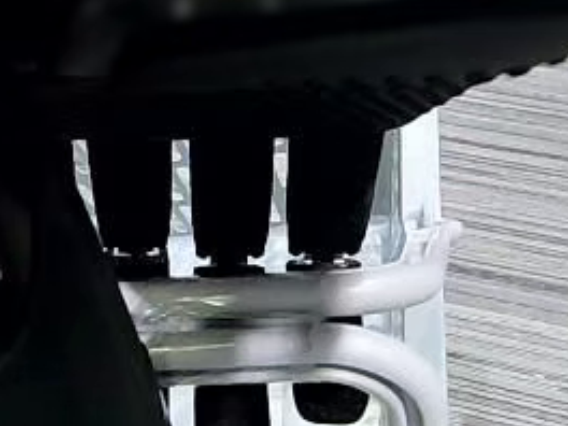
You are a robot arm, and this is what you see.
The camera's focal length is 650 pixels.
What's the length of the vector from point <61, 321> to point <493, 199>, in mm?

883 mm

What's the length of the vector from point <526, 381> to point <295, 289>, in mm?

680 mm

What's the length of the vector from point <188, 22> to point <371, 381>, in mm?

78 mm

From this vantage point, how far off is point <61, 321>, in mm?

58 mm

